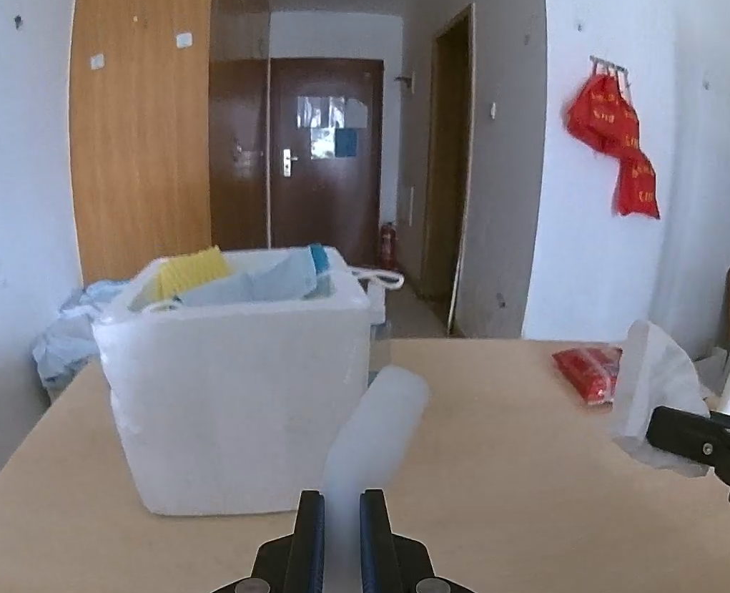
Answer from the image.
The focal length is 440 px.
need distance the spot at <3, 169> to the spot at <223, 158>
I need it in inches. Round it.
38
what depth is the spot at <629, 141> at
I need it in inches. Round it.
57
I need the actual distance from the spot at <465, 229> to the spot at <629, 141>, not the on-screen one. I need it in inches. Round it.
44
Tell me the distance between the spot at <175, 544> and the spot at <374, 584>. I need it in inches. Round it.
10
How far is the spot at <223, 158> from where the picture was taken, in inches? Round it.
71
what depth is the spot at <3, 169> at
I need it in inches. Round it.
39
Tell me the distance between the camera and the spot at <374, 584>. I need it in inches. Round it.
3
Check: the spot at <175, 544> nearer than 20 inches to camera? Reply YES or NO.
YES
